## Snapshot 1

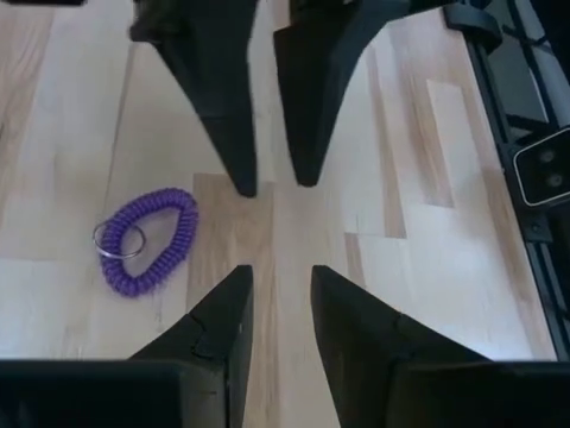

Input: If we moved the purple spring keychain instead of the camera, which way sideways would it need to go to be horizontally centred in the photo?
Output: Right
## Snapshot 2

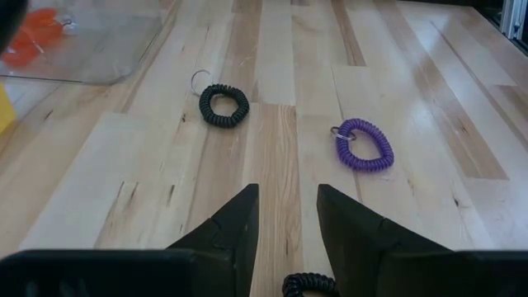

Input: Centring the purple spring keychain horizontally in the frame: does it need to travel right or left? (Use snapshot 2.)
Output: Left
